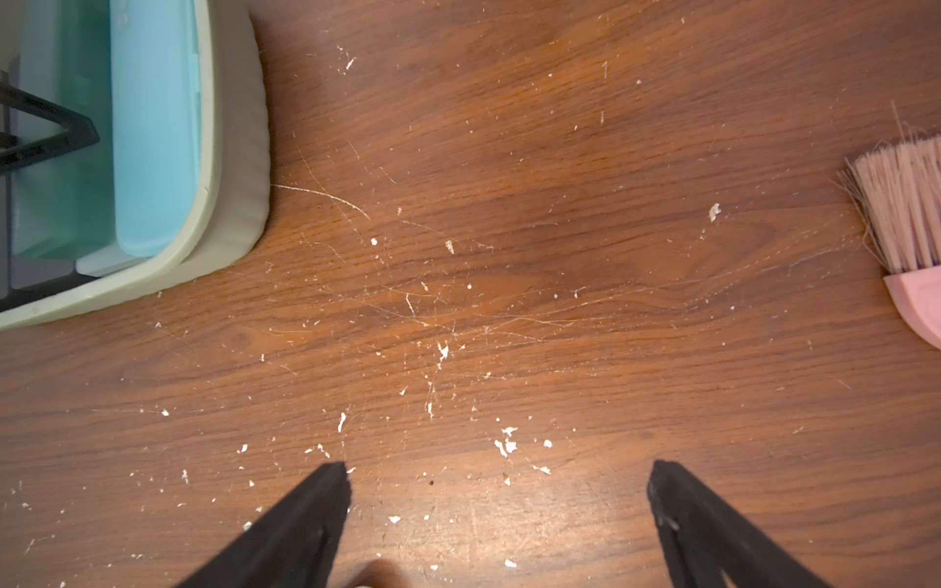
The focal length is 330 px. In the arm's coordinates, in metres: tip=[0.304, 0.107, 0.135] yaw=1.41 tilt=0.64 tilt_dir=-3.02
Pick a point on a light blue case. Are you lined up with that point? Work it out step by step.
Light blue case: pixel (155, 47)
Going straight down, the gripper lands at: (521, 409)
Error right in the picture ≈ -0.254 m
Error up in the picture ≈ 0.233 m
Picture right, in the arm's axes = (cos(yaw), sin(yaw)) = (cos(1.41), sin(1.41)) = (0.160, 0.987)
Picture up, in the arm's axes = (-sin(yaw), cos(yaw)) = (-0.987, 0.160)
Move = error right × picture right + error up × picture up = -0.254 × (0.160, 0.987) + 0.233 × (-0.987, 0.160) = (-0.271, -0.213) m
Target = tip + move = (0.304, 0.107) + (-0.271, -0.213) = (0.033, -0.106) m
Distance to move = √((-0.271)² + (-0.213)²) = 0.345 m
Lined up (within 0.02 m)? 0.345 ≥ 0.02, so no
